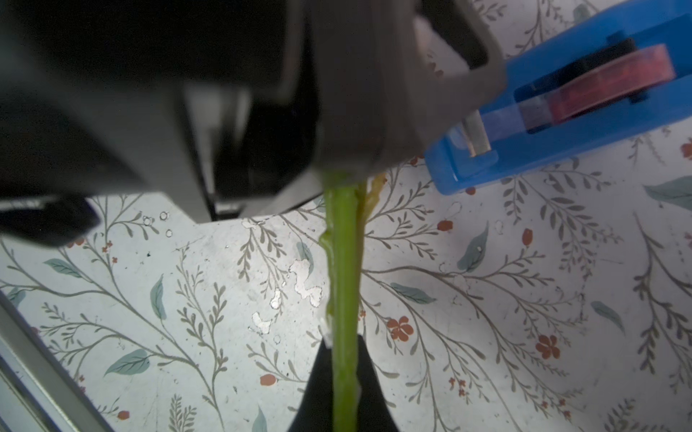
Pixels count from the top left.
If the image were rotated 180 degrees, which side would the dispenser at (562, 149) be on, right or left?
Left.
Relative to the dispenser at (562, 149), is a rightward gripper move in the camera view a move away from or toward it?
Toward.
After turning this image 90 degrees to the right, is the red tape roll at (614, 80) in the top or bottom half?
Bottom.
